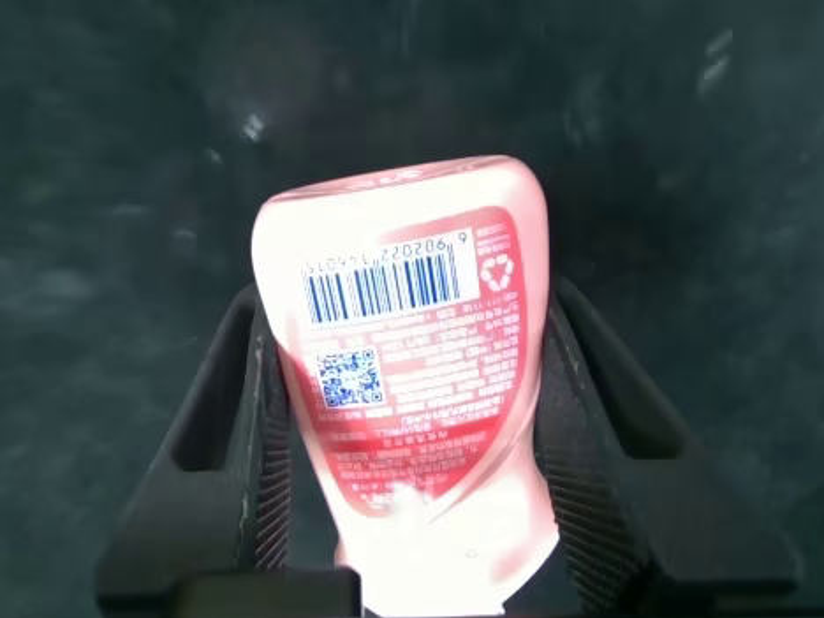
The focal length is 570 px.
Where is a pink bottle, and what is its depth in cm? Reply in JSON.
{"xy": [404, 250], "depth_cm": 9.6}
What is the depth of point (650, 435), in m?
0.08
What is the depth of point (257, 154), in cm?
12.4
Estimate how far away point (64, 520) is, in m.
0.15
